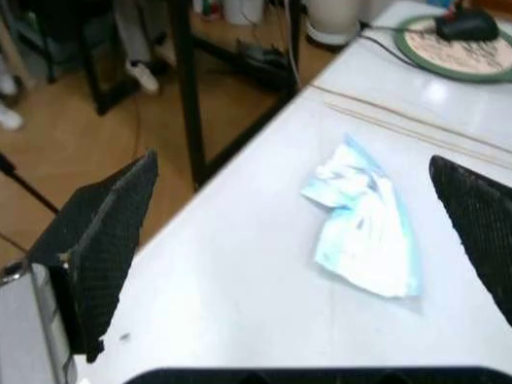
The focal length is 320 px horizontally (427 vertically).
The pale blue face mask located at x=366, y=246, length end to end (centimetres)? approx. 15.6 centimetres
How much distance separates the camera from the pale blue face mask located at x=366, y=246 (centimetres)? approx. 30.0 centimetres
